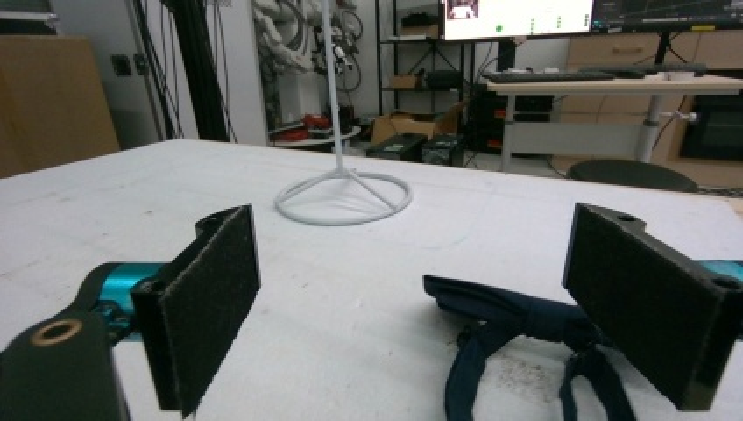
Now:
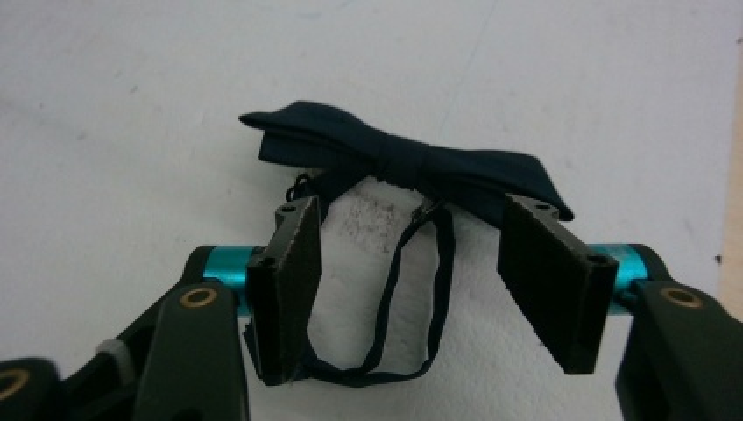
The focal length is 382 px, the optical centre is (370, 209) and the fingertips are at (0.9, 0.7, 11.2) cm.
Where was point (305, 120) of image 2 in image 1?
[469, 280]
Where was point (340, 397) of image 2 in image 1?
out of view
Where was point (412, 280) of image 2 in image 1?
out of view
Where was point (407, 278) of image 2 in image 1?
out of view
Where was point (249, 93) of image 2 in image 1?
[396, 289]
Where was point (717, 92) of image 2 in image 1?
out of view
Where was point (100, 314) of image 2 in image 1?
out of view
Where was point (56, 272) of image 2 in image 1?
[238, 408]
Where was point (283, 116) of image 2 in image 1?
[450, 279]
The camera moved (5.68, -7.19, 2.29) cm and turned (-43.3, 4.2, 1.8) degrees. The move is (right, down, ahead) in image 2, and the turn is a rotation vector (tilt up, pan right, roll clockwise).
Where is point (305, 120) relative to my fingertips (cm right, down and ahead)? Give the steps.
Same point in image 1: (469, 280)
Lens distortion: small
With the camera's turn undone = (469, 280) rotated by (43.3, -4.2, -1.8) degrees = (450, -39)
Shift in y = -39 − 120 = -159 px
Pixels from centre = -39 − 209 = -248 px
Depth = (focal length × move down − pixels from centre × move ahead) ÷ shift = (382 × (-7.19) − (-248) × 2.29) ÷ (-159) = (-2746.58 − (-567.92)) ÷ (-159) = -2178.66 ÷ (-159) = 13.7 cm
Right of the camera = (x − centre x) × depth ÷ focal length = (305 − 370) × 13.7 ÷ 382 = -2.3 cm
Down from the camera = (y − centre y) × depth ÷ focal length = (120 − 209) × 13.7 ÷ 382 = -3.2 cm
From the fingertips = (right, down, depth) − fingertips = (-2.3, -3.2, 13.7) − (0.9, 0.7, 11.2) = (-3.2, -3.9, 2.5) cm
Between the fingers? no
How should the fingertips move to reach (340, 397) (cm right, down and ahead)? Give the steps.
Same point in image 1: out of view, so can't triangulate
Depth by eye ≈ 13.4 cm
Right of the camera = (x − centre x) × depth ÷ focal length = (340 − 370) × 13.4 ÷ 382 = -1.1 cm
Down from the camera = (y − centre y) × depth ÷ focal length = (397 − 209) × 13.4 ÷ 382 = 6.6 cm
From the fingertips = (right, down, depth) − fingertips = (-1.1, 6.6, 13.4) − (0.9, 0.7, 11.2) = (-2.0, 5.9, 2.2) cm
Between the fingers? no
